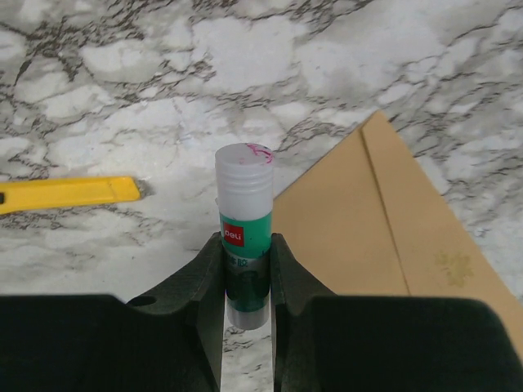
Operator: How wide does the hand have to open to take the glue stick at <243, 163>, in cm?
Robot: Approx. 1.8 cm
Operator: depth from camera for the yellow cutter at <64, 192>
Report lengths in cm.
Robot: Approx. 16.3 cm
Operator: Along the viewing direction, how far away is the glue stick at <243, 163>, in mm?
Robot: Approx. 100 mm
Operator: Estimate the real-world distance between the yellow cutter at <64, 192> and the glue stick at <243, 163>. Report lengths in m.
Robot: Approx. 0.115 m
